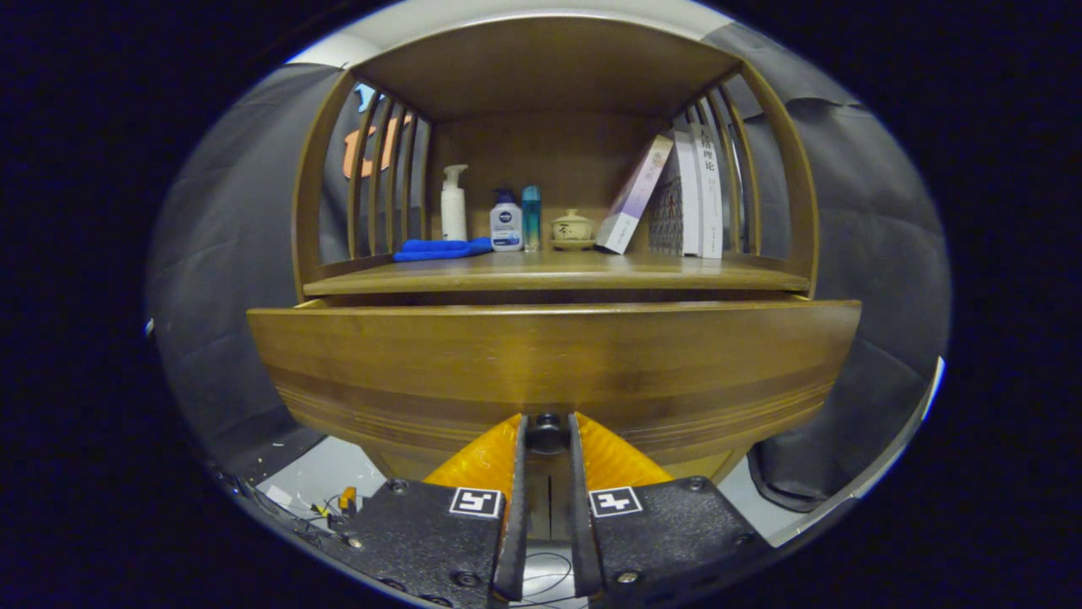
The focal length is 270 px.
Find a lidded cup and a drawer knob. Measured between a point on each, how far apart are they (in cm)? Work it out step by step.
Lidded cup: at (572, 228), depth ≈ 44.2 cm
Drawer knob: at (548, 430), depth ≈ 12.9 cm
Gap across the image ≈ 23.0 cm
Depth gap = 44.2 - 12.9 = 31.3 cm
Straight-line distance = sqrt(gap across the image^2 + depth gap^2) = sqrt(23.0^2 + 31.3^2) = 38.8 cm
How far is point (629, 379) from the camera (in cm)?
14.7
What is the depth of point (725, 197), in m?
0.334
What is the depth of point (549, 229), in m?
0.512
